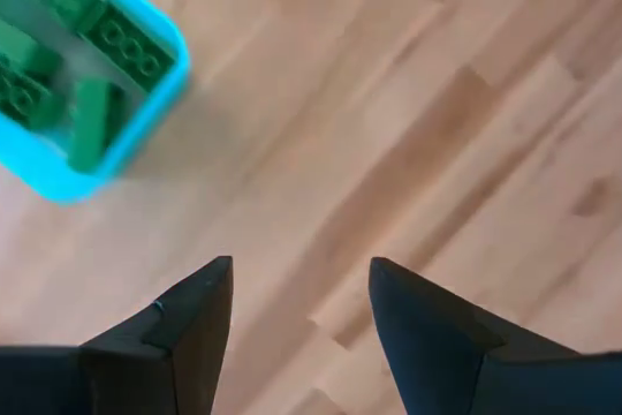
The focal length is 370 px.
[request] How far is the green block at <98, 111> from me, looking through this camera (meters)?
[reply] About 0.250 meters.
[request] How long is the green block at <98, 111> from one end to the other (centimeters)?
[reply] About 6.3 centimeters.
